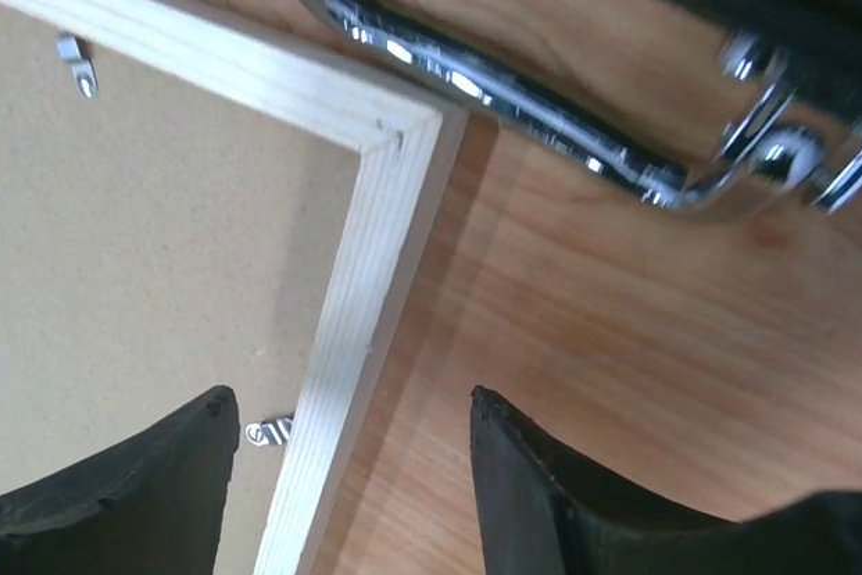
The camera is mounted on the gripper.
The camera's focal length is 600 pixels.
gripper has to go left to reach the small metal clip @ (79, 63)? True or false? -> true
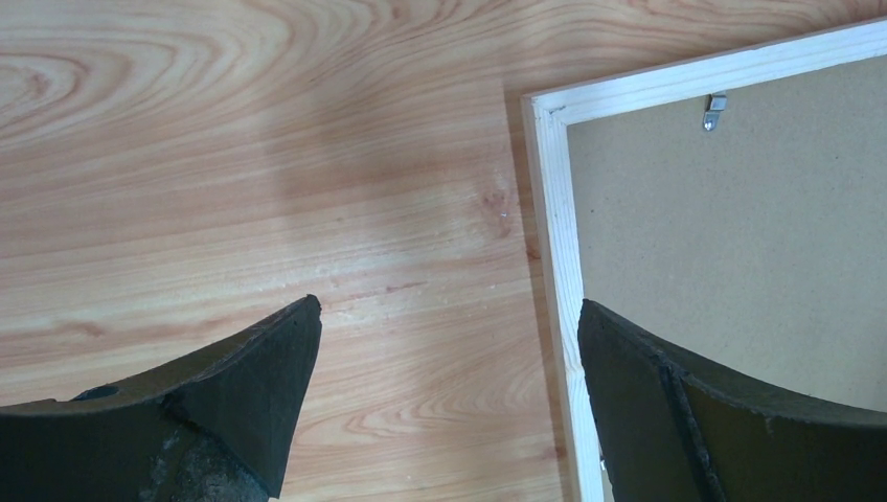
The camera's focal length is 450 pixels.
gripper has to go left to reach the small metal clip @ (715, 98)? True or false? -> false
